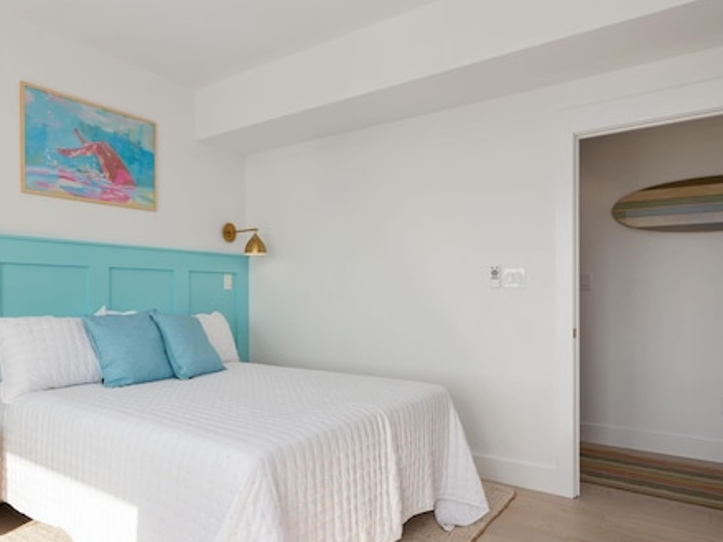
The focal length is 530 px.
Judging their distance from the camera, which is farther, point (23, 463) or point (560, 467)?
point (560, 467)

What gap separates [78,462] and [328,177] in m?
2.59

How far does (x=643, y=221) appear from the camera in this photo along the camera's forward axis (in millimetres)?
3961

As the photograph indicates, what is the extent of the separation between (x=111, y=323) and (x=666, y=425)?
3.74m

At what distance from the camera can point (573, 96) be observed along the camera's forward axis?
3.09 metres

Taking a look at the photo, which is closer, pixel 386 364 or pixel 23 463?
pixel 23 463

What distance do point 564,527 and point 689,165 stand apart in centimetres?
264

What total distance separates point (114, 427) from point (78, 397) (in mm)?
473

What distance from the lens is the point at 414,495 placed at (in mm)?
2329

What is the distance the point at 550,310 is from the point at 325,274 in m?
1.56

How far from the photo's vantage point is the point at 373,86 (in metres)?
3.05

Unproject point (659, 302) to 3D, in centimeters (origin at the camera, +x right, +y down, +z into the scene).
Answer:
(206, 22, 399)

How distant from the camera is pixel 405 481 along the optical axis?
7.45 ft

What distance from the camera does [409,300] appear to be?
11.7 ft

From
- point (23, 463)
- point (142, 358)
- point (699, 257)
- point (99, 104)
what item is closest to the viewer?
point (23, 463)

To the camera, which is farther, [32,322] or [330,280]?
[330,280]

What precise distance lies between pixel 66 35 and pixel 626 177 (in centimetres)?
387

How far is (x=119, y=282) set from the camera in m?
3.22

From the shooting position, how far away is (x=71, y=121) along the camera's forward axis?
3.00m

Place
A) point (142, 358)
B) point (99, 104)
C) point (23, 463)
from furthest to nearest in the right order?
point (99, 104) > point (142, 358) > point (23, 463)

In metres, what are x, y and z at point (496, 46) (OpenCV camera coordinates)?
(0.64, -1.08, 2.69)

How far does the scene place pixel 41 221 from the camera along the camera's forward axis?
285 centimetres

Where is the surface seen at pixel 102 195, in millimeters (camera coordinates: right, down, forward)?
(-1640, -481, 3177)
